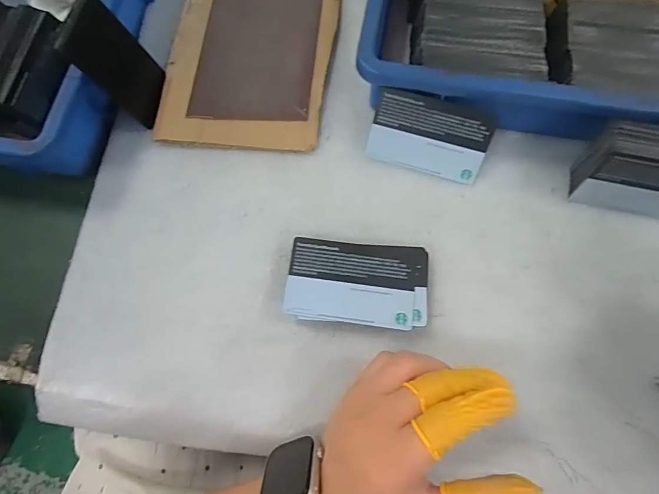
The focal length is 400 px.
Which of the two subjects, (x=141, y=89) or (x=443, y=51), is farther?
(x=141, y=89)

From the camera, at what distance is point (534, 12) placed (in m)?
0.29

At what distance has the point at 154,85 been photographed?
0.32 m

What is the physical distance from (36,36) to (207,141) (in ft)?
0.46

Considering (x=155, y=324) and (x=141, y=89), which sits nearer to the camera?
(x=155, y=324)

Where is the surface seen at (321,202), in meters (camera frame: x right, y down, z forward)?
(-0.007, -0.034, 0.311)

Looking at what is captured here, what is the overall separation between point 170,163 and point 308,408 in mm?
209

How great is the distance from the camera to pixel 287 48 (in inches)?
13.15

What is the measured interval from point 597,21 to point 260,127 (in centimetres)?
25.1

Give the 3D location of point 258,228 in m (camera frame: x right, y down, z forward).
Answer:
(-0.055, -0.015, 0.304)

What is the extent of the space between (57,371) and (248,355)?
0.435ft

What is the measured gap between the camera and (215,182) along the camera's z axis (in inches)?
12.14

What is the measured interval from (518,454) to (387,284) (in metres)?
0.13

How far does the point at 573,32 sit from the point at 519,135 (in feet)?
0.24

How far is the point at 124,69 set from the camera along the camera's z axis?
11.57 inches

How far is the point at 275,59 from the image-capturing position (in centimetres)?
33.1

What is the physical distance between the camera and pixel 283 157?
0.32 m

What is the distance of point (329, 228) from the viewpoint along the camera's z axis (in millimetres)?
303

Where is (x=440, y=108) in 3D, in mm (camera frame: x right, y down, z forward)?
(78, -99, 290)

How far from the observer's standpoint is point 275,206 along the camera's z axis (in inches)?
12.14
